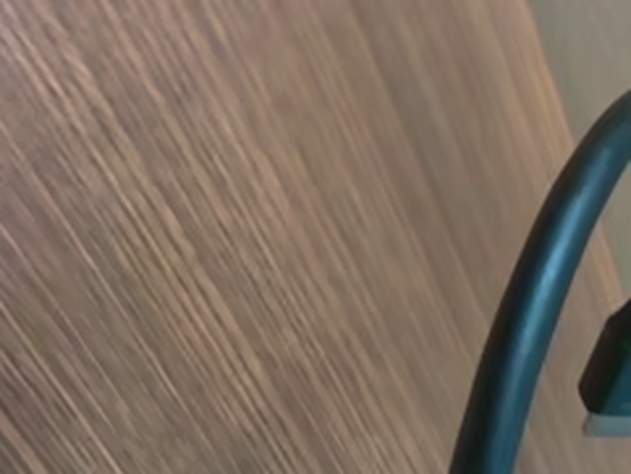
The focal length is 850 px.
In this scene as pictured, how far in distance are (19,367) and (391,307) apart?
3.58 inches

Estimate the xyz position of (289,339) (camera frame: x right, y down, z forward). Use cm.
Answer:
(-0.4, 2.0, 16.4)

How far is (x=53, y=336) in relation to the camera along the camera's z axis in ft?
0.415

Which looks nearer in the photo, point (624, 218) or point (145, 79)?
point (145, 79)

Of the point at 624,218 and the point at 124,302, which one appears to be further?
the point at 624,218

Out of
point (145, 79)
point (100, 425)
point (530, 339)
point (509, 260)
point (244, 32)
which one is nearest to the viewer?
point (530, 339)

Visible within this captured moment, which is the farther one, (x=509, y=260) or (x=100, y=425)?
(x=509, y=260)

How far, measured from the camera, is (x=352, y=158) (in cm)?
19.3

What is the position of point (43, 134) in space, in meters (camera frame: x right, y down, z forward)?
(-0.039, -0.014, 0.133)

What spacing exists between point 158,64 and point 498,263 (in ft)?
0.394

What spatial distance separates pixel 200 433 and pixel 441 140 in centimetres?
11.4

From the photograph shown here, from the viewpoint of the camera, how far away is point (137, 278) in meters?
0.140

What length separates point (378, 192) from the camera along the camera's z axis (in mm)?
198

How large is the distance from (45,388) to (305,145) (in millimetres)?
78

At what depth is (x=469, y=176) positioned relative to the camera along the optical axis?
235 millimetres

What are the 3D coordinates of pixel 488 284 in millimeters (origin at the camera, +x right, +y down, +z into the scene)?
(48, 13, 231)

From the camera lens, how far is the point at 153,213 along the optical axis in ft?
0.477

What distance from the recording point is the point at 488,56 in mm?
259

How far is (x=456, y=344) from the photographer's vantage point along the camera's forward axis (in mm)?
211

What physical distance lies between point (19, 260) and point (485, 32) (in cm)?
17.6

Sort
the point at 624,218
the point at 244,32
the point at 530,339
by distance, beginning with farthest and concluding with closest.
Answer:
1. the point at 624,218
2. the point at 244,32
3. the point at 530,339

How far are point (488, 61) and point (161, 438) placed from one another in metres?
0.167

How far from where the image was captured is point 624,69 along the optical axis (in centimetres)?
26.5
